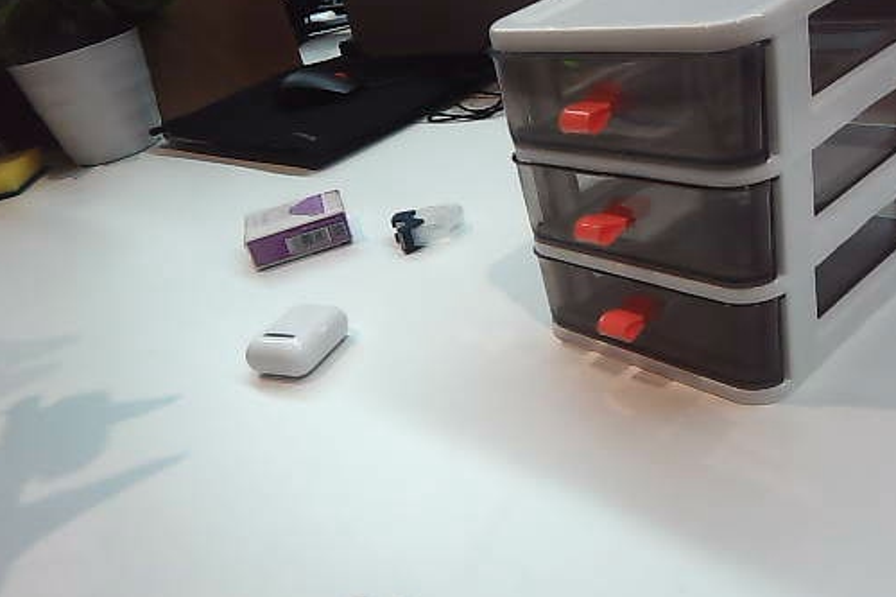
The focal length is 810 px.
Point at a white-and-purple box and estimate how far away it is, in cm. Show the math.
Pixel: (296, 230)
Opposite edges: (246, 244), (344, 215)
Apparent span = √((344 − 246)² + (244 − 215)²) = 102 px
True span ≈ 7.2 cm
Distance = focal length × true span ÷ apparent span = 810 × 7.2 ÷ 102 = 57.2 cm
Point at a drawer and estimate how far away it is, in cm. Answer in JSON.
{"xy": [726, 343], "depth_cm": 33.5}
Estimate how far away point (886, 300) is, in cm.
38.2
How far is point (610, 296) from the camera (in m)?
0.38
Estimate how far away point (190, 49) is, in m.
1.09
